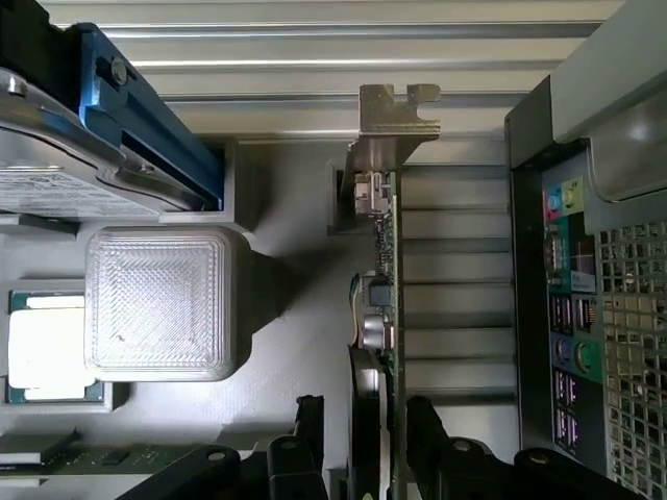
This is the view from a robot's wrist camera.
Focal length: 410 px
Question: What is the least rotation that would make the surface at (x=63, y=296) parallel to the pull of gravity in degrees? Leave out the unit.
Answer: 66

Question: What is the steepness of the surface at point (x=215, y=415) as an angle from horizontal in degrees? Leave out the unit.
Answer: 0

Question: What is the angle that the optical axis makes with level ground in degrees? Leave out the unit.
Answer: 85

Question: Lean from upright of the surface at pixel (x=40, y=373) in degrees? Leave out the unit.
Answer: 85

